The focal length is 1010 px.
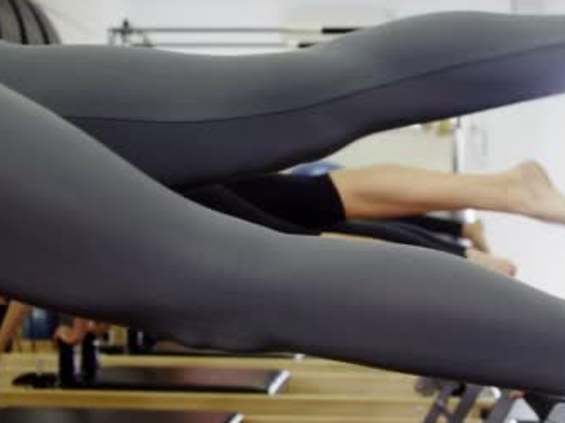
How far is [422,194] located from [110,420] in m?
0.82

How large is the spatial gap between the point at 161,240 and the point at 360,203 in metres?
1.54

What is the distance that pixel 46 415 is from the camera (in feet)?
6.93

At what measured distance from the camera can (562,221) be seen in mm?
2106

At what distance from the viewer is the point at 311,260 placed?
766 millimetres

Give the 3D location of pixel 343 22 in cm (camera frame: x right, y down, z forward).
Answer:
(44, -136, 724)

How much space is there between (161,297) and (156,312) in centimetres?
2

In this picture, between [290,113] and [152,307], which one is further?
[290,113]

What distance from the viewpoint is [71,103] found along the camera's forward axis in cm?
101

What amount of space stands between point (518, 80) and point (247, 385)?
1774 millimetres

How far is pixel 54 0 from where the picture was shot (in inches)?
221

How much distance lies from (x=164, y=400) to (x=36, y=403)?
0.29 m

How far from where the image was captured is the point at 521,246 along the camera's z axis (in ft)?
23.9

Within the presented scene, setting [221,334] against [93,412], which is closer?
[221,334]

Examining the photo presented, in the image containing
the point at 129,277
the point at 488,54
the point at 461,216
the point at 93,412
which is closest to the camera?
the point at 129,277

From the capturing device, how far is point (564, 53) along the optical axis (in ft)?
3.25

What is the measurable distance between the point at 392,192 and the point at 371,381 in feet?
2.56

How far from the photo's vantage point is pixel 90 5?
6.39 metres

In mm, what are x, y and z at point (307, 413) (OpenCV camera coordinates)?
(59, 467, 2347)

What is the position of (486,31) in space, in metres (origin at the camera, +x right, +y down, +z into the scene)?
(0.21, -0.18, 1.00)

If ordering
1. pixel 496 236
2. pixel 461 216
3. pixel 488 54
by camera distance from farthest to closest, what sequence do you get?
pixel 496 236, pixel 461 216, pixel 488 54

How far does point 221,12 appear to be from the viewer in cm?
749

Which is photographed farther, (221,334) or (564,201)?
(564,201)
